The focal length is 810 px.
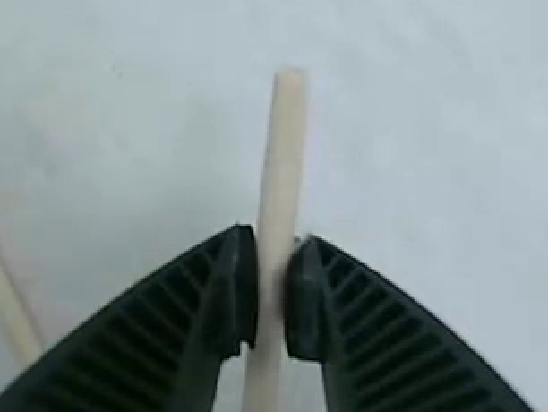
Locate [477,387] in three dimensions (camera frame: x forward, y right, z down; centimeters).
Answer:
(9.8, 2.5, 2.2)

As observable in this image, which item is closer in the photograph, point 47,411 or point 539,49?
point 47,411

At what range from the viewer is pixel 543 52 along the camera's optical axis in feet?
0.486

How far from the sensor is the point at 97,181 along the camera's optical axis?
176 millimetres

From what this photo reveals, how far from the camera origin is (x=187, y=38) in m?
0.168

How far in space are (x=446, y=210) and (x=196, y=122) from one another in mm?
55

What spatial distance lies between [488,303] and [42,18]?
0.366 feet

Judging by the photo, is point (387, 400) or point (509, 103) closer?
point (387, 400)

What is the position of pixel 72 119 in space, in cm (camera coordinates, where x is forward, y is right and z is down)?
(17.7, -4.4, -1.9)

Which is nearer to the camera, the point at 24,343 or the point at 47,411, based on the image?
the point at 47,411

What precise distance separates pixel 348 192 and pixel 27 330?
0.257 ft

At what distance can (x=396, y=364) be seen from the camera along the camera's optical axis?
10.4cm

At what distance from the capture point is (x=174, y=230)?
0.172 m

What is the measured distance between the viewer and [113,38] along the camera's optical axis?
6.80 inches

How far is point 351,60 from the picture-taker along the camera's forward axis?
0.520ft

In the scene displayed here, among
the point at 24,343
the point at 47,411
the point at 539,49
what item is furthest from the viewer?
the point at 24,343

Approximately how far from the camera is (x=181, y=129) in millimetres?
170

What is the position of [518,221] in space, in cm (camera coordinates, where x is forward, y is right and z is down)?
(15.2, 4.7, 0.3)

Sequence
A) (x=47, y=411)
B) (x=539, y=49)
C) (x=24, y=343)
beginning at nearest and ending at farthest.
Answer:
(x=47, y=411) < (x=539, y=49) < (x=24, y=343)

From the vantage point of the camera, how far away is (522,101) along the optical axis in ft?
0.492

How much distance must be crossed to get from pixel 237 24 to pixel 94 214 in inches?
2.03

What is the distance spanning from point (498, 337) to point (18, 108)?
113mm
